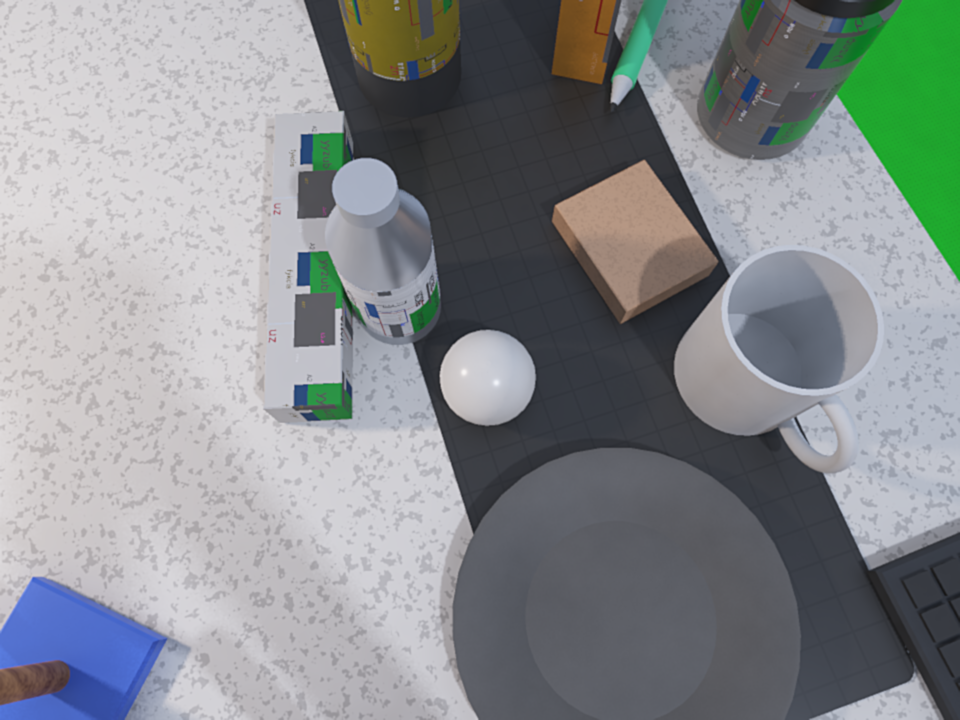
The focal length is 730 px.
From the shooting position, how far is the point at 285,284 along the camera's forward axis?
0.444m

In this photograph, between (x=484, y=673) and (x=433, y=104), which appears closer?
(x=484, y=673)

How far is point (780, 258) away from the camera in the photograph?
0.395 meters

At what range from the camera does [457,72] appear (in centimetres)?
51.6

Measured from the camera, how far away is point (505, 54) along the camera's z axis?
0.541 meters

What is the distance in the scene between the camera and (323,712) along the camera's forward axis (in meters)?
0.408

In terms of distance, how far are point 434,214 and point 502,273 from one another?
6.4 cm

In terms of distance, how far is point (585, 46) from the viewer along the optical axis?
0.500 meters

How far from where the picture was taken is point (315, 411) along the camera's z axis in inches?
17.02

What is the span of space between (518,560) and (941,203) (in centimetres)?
139.8

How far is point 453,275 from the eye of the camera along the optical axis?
1.597ft

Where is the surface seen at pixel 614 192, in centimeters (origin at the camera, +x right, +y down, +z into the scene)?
(8.8, -11.0, 47.9)

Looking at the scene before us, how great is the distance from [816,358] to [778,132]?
15.2cm

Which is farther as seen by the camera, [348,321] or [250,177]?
[250,177]

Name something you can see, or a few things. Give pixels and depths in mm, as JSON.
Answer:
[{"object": "bottle", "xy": [383, 253], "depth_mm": 362}, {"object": "box", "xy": [633, 241], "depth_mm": 469}]

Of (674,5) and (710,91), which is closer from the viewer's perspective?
(710,91)

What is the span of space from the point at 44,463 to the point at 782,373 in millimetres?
464

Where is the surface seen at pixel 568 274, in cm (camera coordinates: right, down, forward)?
(5.9, -5.7, 48.7)
